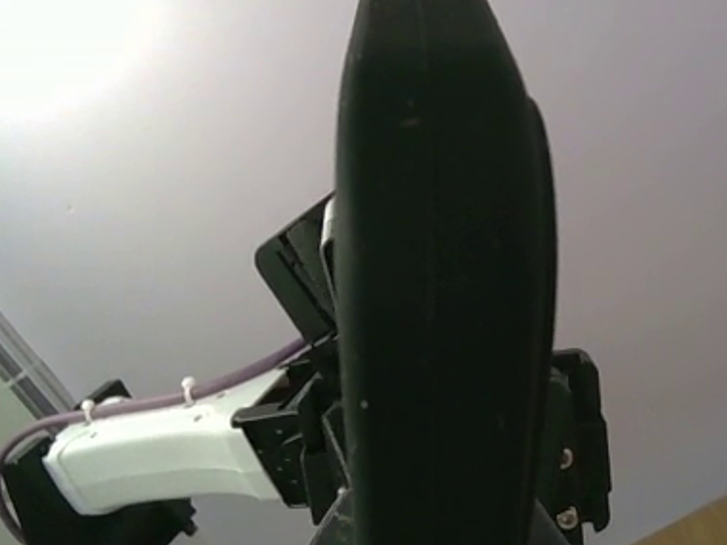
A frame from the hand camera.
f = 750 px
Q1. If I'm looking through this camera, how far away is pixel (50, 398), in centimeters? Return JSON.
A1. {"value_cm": 86.8}

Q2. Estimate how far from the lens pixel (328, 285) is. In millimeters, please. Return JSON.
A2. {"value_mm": 329}

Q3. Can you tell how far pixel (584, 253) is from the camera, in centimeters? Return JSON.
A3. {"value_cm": 73.3}

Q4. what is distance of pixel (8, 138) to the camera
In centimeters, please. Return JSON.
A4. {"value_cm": 79.9}

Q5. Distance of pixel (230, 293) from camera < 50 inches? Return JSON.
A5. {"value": true}

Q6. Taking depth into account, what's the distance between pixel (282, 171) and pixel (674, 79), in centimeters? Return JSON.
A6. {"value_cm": 38.8}

